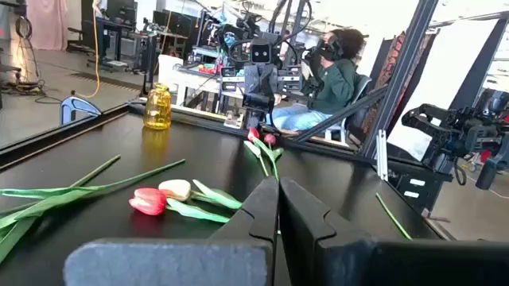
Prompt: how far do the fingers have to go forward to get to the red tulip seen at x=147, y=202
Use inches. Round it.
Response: Approximately 8 inches

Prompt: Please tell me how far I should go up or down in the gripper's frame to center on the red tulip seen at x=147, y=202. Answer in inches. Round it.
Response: 5 inches down

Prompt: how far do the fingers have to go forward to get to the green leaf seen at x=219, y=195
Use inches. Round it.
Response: Approximately 10 inches

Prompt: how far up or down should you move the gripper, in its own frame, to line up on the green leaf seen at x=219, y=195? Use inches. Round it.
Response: 6 inches down

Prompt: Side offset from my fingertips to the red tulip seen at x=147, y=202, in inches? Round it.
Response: 6 inches left

